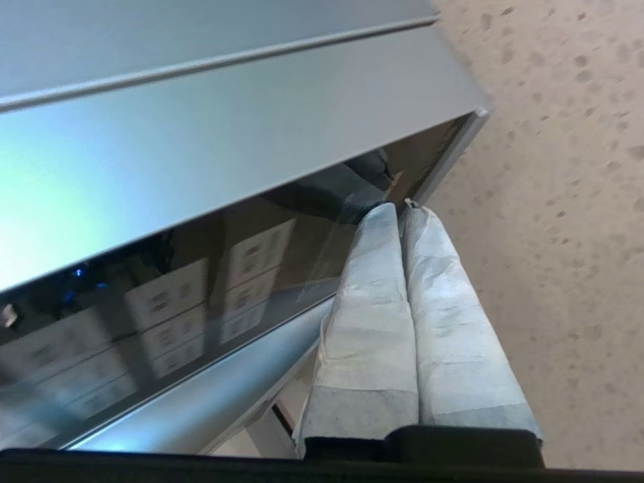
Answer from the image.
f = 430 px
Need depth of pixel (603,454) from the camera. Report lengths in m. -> Approximately 0.183 meters
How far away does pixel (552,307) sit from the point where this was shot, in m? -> Approximately 0.171 meters
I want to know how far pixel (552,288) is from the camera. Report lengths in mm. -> Approximately 167 millimeters
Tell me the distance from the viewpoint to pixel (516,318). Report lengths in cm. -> Approximately 18.8 centimeters
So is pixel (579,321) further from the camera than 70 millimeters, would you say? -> Yes
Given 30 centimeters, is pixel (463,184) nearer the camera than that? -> Yes
